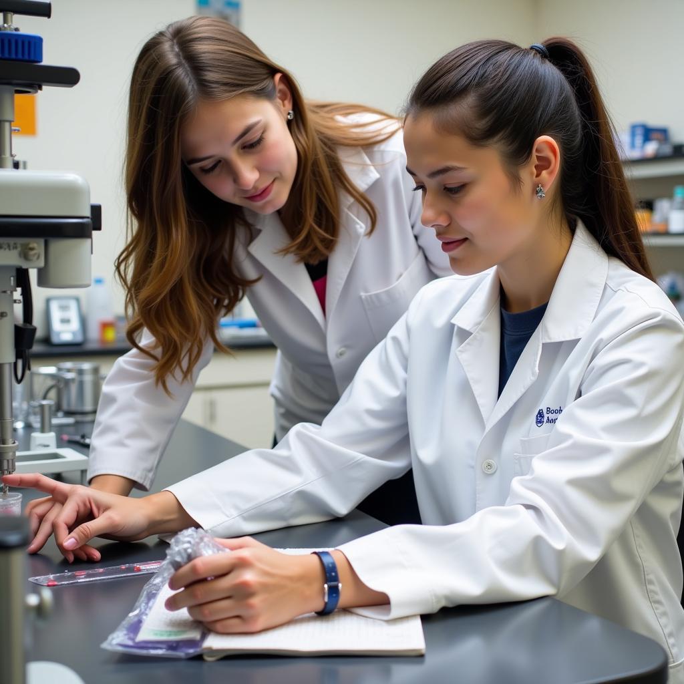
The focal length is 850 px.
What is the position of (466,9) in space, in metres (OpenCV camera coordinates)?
(0.64, -1.70, 4.36)

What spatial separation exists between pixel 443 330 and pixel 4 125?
735 millimetres

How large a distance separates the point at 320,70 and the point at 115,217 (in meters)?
1.20

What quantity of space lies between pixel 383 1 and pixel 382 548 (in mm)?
3672

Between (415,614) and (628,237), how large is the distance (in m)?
0.70

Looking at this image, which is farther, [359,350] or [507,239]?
[359,350]

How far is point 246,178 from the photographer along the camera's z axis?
4.83ft

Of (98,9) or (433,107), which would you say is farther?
(98,9)

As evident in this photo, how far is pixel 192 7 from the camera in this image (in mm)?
3762

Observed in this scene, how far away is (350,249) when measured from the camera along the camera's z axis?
5.79 ft

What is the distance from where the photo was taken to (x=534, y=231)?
4.17 feet

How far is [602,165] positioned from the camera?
1.31 m

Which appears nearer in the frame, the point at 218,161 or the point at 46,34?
the point at 218,161

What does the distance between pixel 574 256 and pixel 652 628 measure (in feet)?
1.75

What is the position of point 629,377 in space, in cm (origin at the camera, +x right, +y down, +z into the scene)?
(36, 4, 106)

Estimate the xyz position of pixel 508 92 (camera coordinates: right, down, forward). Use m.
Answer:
(0.24, -0.36, 1.21)

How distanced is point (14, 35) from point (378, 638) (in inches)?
33.2

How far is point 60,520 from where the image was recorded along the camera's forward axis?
1.20m

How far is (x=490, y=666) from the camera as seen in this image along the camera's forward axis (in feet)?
2.70

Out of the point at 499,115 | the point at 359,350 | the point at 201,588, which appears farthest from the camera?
the point at 359,350

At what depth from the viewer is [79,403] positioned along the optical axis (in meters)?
2.27

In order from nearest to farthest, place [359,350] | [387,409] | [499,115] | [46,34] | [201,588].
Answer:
[201,588] < [499,115] < [387,409] < [359,350] < [46,34]

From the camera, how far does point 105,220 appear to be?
146 inches
